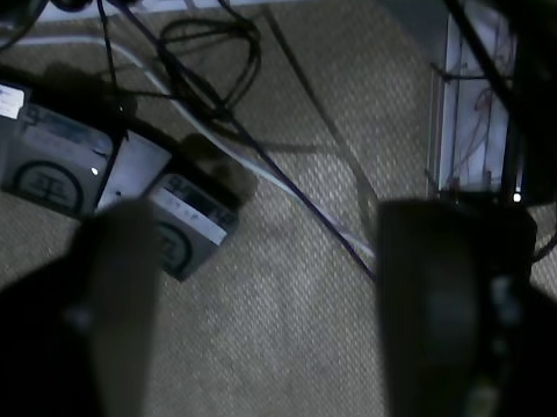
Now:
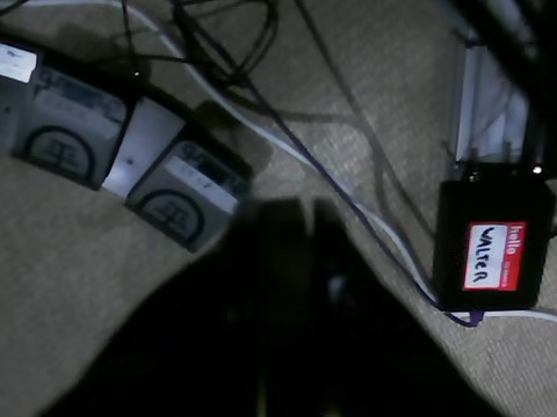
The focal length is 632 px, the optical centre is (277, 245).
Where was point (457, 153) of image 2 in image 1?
[439, 182]
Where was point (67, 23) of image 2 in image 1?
[55, 61]
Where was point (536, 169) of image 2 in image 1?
[516, 197]
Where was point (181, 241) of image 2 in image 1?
[170, 270]
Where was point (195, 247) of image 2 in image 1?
[184, 276]
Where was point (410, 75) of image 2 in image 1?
[391, 107]
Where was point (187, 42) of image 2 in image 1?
[172, 78]
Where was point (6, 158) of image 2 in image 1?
out of view
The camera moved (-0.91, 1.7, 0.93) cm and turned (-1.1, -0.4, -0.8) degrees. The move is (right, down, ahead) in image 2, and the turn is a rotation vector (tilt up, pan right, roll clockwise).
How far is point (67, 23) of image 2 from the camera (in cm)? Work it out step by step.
Same point in image 1: (55, 61)
Lens distortion: small
Without the rotation = (55, 61) rotated by (1.1, 0.4, 0.8) degrees = (61, 45)
Parallax in y = 45 - 23 = 22 px
Pixels from centre = 45 - 245 = -200 px
Depth = (focal length × move down - pixels from centre × move ahead) / parallax = (632 × 1.7 - (-200) × 0.93) / 22 = (1074.4 - (-186)) / 22 = 1260.4 / 22 = 57.3 cm
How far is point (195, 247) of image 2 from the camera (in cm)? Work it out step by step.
Same point in image 1: (184, 276)
Lens distortion: small
Without the rotation = (184, 276) rotated by (1.1, 0.4, 0.8) degrees = (188, 263)
Parallax in y = 263 - 247 = 16 px
Pixels from centre = 263 - 245 = 18 px
Depth = (focal length × move down - pixels from centre × move ahead) / parallax = (632 × 1.7 - 18 × 0.93) / 16 = (1074.4 - 16.74) / 16 = 1057.66 / 16 = 66.1 cm
